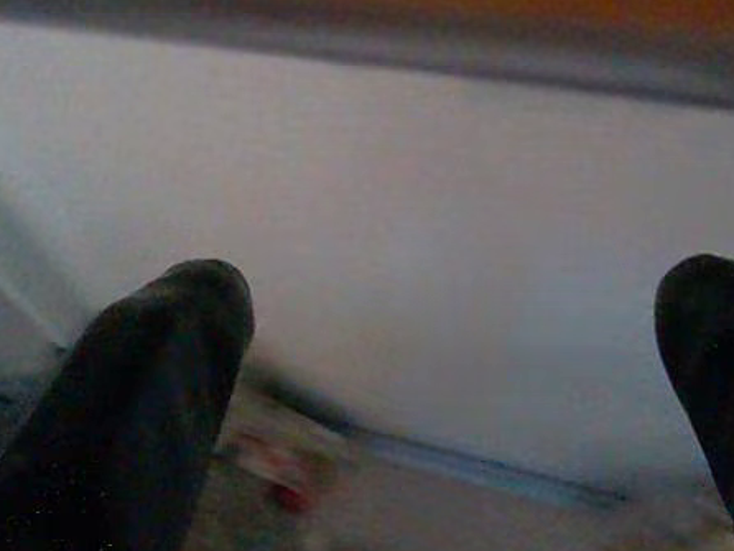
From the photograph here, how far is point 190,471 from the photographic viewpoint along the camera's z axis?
3.23 inches

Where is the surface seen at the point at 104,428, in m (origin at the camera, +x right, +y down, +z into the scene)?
(-0.024, 0.014, 0.064)

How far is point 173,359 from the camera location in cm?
7.7

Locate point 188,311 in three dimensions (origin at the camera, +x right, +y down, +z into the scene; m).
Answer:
(-0.022, 0.004, 0.084)

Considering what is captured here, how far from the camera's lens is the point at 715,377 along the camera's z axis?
84mm

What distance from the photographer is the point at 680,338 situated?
9.3cm

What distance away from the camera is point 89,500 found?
0.062 metres

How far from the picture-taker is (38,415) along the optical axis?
0.216 ft

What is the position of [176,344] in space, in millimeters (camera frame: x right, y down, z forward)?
(-22, 8, 78)

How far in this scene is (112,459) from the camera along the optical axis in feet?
0.209

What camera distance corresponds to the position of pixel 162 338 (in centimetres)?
7.6

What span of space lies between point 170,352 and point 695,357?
6.7 cm

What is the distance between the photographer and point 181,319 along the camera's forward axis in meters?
0.081
